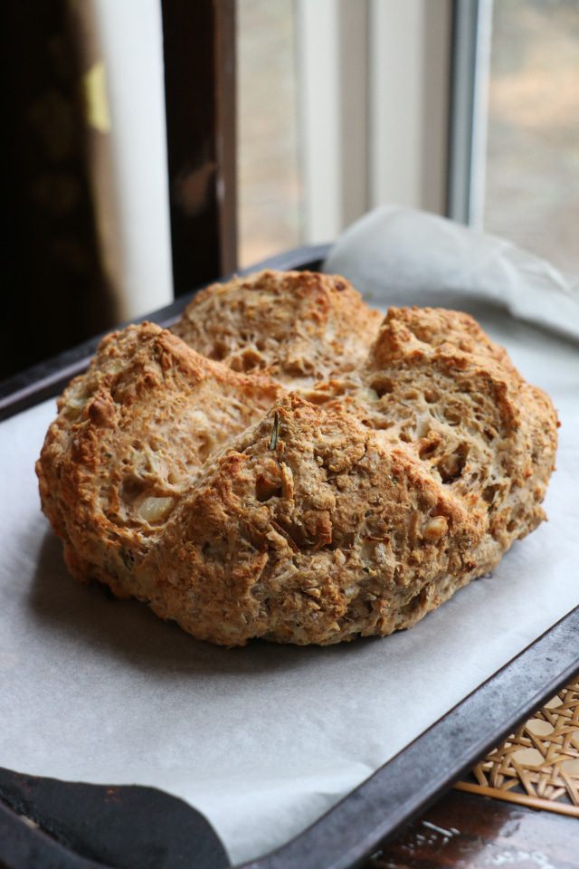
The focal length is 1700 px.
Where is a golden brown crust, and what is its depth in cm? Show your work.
Location: (298, 464)
Opposite edges: (41, 479), (555, 446)
Span in pixels = √((555 - 41)² + (479 - 446)²) = 515 px
Actual span ≈ 20.0 cm
Depth = focal length · actual span / span in pixels = 1700 · 20.0 / 515 = 66.0 cm
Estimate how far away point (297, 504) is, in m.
0.627
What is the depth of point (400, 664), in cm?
63.3
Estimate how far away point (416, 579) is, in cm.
63.3
